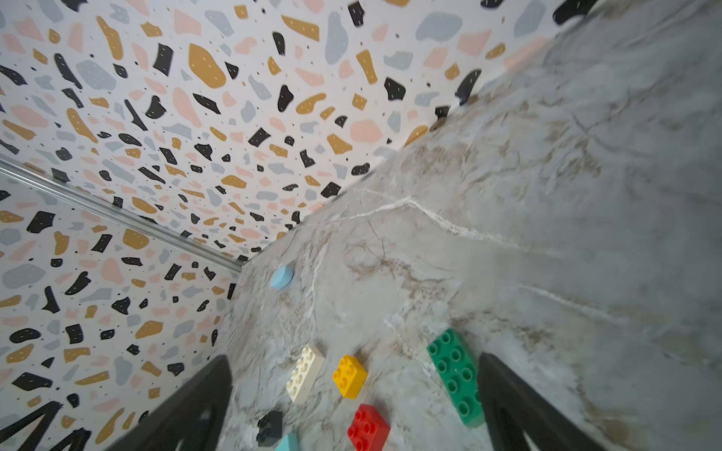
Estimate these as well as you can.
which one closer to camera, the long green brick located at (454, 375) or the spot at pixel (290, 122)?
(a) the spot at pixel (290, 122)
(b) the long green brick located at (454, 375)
(b)

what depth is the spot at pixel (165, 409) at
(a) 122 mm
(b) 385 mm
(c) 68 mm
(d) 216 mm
(c)

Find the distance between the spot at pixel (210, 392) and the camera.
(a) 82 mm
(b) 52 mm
(a)

